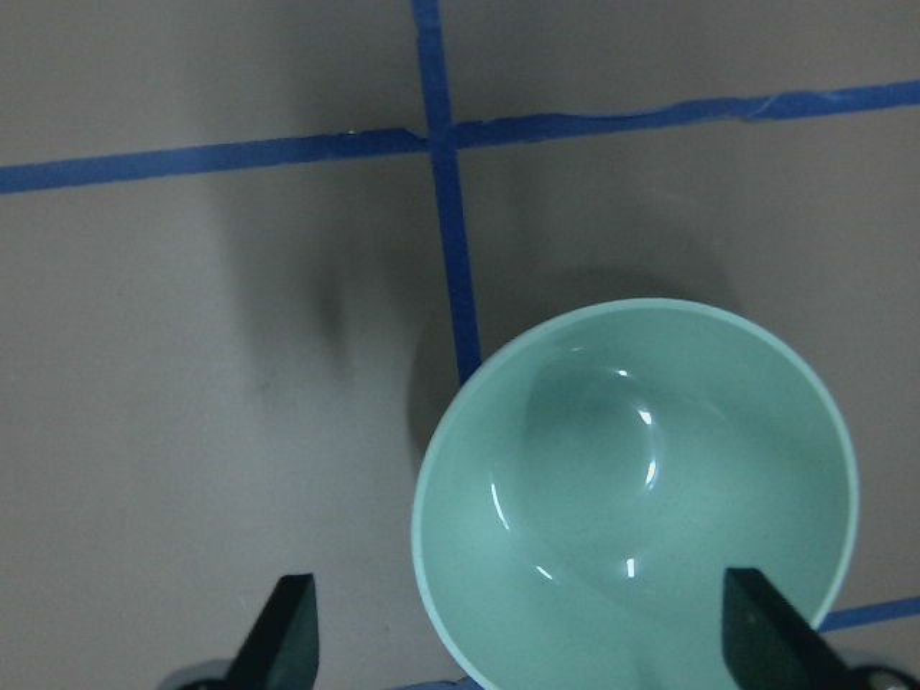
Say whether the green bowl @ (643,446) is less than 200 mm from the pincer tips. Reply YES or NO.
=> YES
